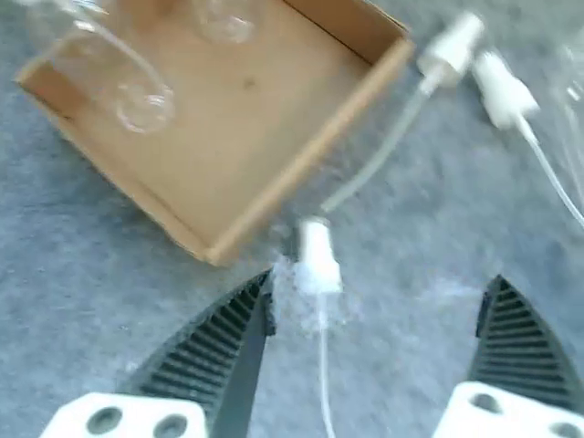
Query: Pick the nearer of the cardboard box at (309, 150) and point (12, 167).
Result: The cardboard box at (309, 150).
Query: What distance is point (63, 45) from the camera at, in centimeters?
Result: 22 centimeters.
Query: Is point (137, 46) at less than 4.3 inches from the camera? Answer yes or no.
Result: No.
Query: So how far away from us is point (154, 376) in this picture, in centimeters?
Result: 9 centimeters.
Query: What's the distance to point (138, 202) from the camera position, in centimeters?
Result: 21 centimeters.
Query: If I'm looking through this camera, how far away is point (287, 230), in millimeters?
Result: 239 millimeters.
